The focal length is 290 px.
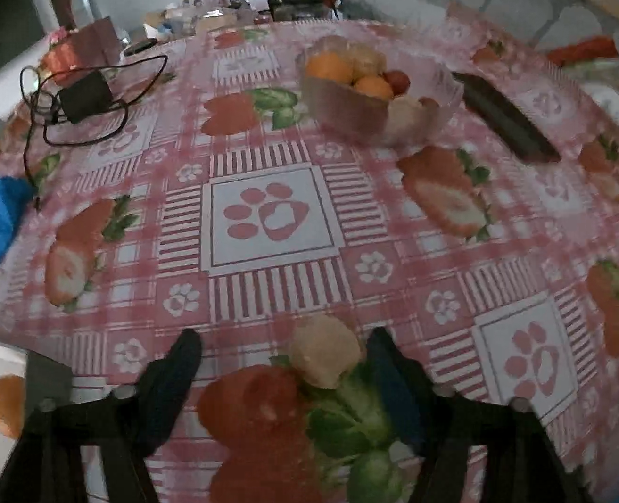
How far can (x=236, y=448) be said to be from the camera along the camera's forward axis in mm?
97

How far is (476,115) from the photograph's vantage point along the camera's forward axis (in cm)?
23.4

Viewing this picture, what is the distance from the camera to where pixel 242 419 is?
0.342 ft

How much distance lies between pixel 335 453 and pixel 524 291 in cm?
13.6

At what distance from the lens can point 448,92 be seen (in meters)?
0.179

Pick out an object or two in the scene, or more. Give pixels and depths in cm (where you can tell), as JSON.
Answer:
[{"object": "clear glass bowl", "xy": [413, 126]}, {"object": "orange", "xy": [5, 404]}, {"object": "blue cloth", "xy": [3, 220]}, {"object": "pale yellow fruit", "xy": [326, 357], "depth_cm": 10.3}]

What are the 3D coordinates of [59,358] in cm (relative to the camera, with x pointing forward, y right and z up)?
(11.0, -14.0, -6.1)

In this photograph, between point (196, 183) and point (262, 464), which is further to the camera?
point (196, 183)

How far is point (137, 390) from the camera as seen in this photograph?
2.69 inches

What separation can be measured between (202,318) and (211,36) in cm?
46.7

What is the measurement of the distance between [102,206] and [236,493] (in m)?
0.199

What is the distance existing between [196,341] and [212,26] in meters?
0.820

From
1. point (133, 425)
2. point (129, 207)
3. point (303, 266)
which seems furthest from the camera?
point (129, 207)

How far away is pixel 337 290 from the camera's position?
13.7cm

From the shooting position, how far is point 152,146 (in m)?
0.201

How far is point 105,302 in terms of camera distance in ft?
0.427

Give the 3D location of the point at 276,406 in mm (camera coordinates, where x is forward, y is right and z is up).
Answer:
(108, -13, -65)

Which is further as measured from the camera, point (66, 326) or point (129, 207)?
point (129, 207)
